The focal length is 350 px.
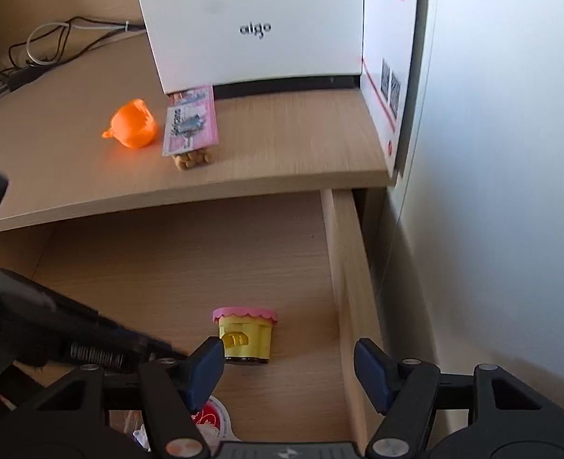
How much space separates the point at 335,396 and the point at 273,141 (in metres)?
0.218

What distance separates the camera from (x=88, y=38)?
1.905 feet

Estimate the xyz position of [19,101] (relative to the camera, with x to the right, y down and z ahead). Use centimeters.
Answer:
(-54.8, -28.5, 54.8)

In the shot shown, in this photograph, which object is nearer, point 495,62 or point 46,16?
point 495,62

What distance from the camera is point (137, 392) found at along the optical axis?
78 mm

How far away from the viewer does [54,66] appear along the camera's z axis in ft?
1.994

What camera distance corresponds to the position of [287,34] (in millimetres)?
308

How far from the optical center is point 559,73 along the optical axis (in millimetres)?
70

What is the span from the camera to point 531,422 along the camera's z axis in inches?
1.98

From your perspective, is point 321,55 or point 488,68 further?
point 321,55

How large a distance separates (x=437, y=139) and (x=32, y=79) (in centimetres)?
83.7

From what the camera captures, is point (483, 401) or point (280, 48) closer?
point (483, 401)

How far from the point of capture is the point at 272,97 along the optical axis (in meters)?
0.352

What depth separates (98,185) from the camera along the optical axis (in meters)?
0.303

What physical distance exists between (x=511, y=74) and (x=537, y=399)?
0.104m

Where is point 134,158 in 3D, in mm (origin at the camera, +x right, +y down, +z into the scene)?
(-144, -71, 318)

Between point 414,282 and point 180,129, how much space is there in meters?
0.220

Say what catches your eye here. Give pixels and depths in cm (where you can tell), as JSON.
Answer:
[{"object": "white wall", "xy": [543, 179], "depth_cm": 8.9}, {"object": "red-and-white round lid", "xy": [214, 417]}, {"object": "drawer", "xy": [345, 273], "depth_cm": 22.4}, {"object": "pink snack packet", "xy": [192, 125], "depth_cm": 27.9}, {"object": "orange cup", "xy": [131, 125], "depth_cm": 29.0}, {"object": "pink lid", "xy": [245, 313], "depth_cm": 27.9}]
